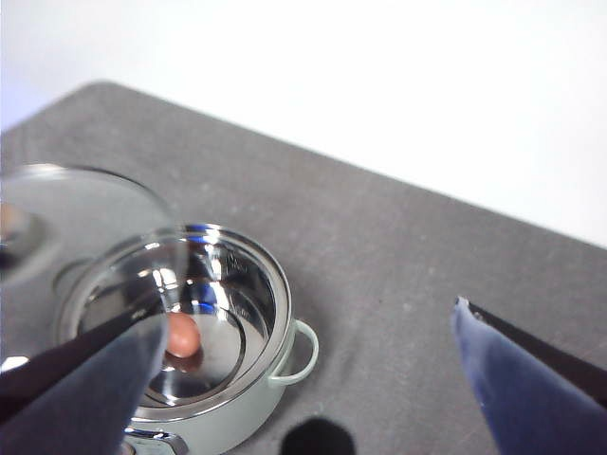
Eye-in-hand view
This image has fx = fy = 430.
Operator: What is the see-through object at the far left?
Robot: A clear lid
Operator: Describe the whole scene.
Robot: A pale pot with a shiny metal interior sits on a dark grey surface, with a reddish-orange, egg-shaped object inside it. A clear lid with a knob is at the left, partly in front of the pot. Blurry gripper fingers reach in from the lower left and lower right, and the background is plain white.
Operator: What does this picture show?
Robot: It shows a gripper's view of an open pot with a reddish-orange, egg-shaped object inside, next to a clear lid on a dark grey surface.
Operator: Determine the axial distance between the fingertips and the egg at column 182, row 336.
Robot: 278mm.
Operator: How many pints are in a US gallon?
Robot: There are 8 US pints in a US gallon.
